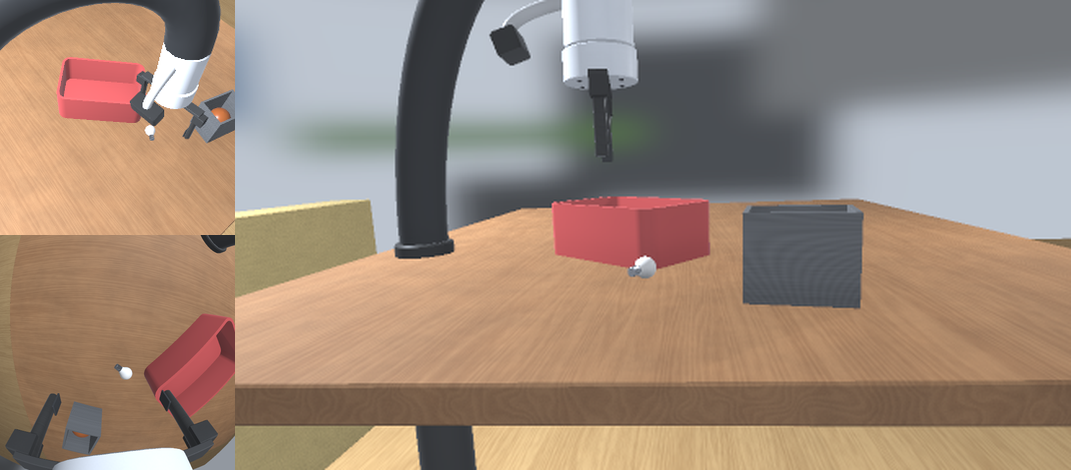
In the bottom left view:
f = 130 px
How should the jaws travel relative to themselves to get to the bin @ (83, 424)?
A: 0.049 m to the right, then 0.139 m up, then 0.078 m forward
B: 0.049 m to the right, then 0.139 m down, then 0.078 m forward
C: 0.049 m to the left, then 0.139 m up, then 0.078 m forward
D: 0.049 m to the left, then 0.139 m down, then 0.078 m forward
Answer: D
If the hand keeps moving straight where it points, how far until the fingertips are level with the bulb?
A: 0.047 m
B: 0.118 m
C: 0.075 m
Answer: B
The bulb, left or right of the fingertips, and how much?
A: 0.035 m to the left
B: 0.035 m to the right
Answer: B
